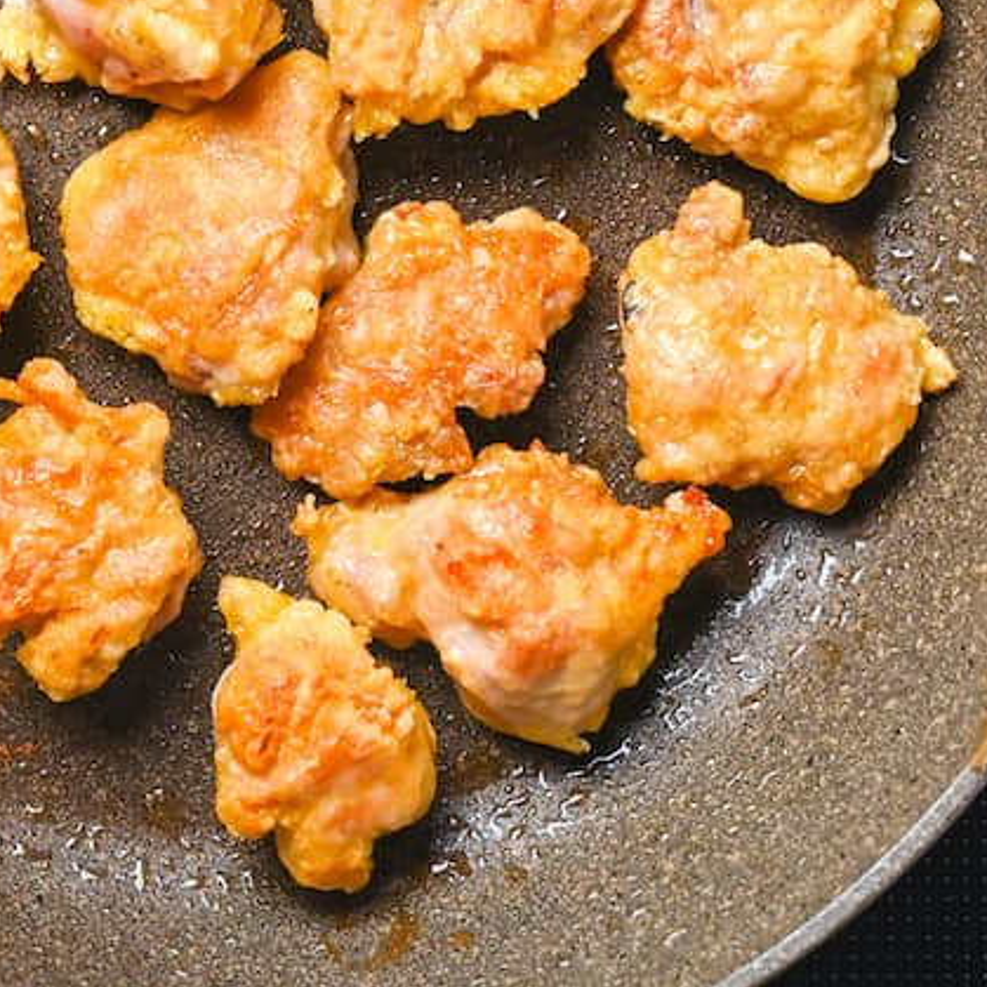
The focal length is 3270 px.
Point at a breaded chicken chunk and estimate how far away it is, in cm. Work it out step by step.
Pixel: (519, 585)
Opposite edges: (293, 528), (670, 594)
Size in pixels = sqrt((670 - 293)^2 + (594 - 528)^2) = 383 px
Real size: about 5.3 cm
Distance = focal length * real size / size in pixels = 3270 * 5.3 / 383 = 45.3 cm
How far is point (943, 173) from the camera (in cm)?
46.4
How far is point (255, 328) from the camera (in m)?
0.451
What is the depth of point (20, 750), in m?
0.464
